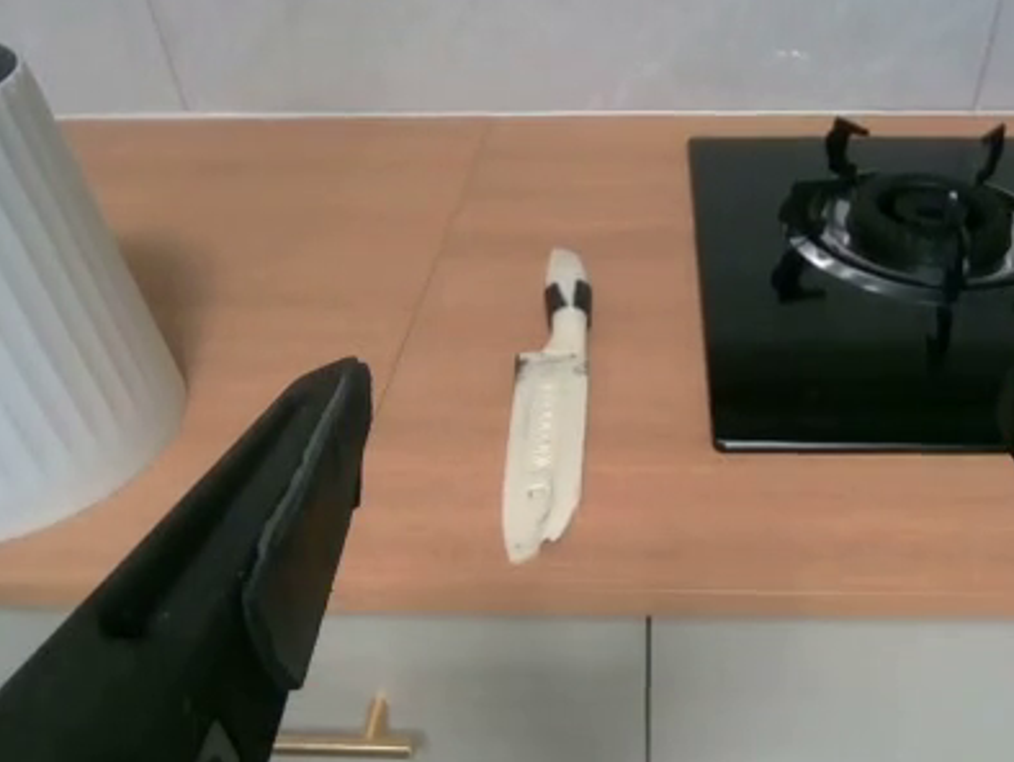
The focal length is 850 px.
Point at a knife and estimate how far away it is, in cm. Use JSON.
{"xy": [544, 436], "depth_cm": 42.7}
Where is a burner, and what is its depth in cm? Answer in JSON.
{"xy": [930, 227], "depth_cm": 58.6}
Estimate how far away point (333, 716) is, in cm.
50.7
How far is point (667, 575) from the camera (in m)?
0.386
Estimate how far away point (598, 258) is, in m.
0.573
